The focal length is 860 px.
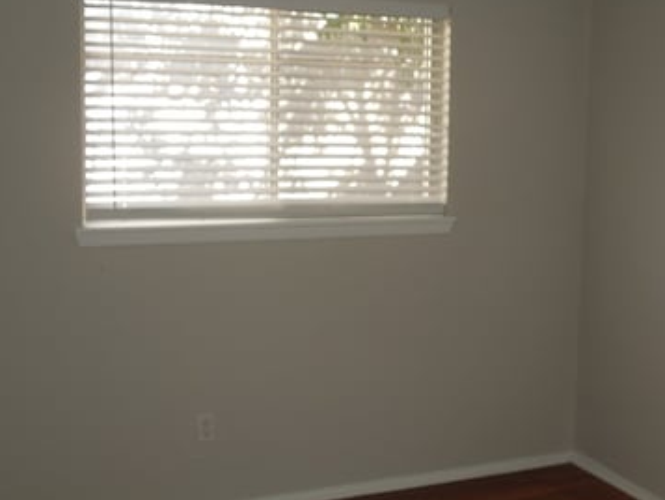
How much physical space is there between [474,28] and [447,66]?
0.20 metres

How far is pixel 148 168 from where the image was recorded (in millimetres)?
3201

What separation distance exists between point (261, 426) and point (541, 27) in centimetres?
207

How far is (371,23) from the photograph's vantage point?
3481 mm

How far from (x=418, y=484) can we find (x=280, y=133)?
163cm

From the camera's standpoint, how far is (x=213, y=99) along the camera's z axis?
3249mm

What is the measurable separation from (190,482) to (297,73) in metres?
1.66

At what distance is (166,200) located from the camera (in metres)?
3.25

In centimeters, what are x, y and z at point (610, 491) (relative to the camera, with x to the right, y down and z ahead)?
(120, 104, 375)

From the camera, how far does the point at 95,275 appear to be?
3.18m

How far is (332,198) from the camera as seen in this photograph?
3491 mm

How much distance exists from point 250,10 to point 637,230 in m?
1.83

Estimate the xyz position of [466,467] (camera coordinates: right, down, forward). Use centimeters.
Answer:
(60, 96, 387)

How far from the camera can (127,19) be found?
3108 millimetres

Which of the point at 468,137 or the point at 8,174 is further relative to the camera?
the point at 468,137

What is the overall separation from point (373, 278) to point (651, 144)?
1259 mm

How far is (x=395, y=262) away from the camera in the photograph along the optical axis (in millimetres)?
3602

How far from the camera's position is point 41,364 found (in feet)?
10.4

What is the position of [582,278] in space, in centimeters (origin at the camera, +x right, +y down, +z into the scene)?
(114, 13, 395)

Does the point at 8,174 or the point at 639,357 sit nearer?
the point at 8,174
